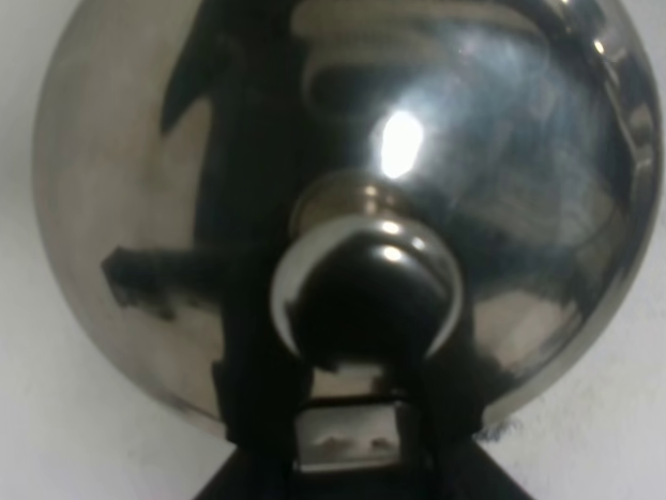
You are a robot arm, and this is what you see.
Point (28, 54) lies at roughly 7.4 inches from the camera.
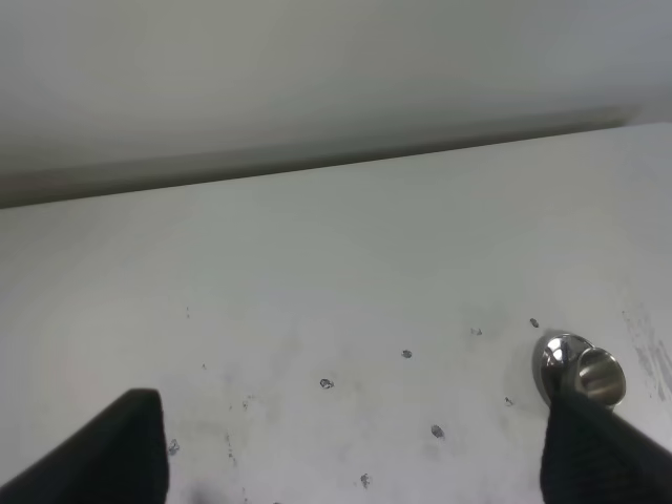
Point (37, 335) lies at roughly 18.2 inches from the camera.
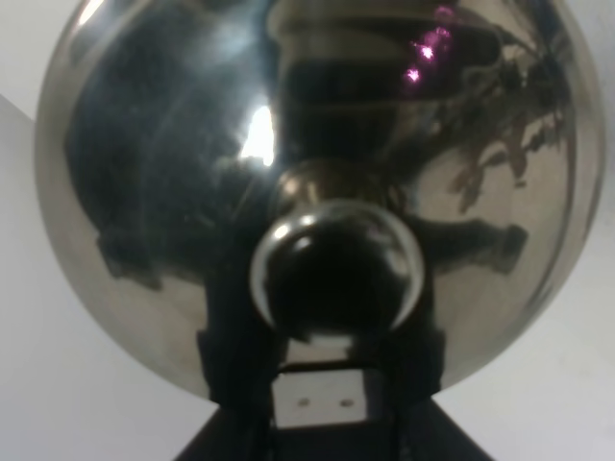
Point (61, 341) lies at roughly 16.7 inches from the camera.
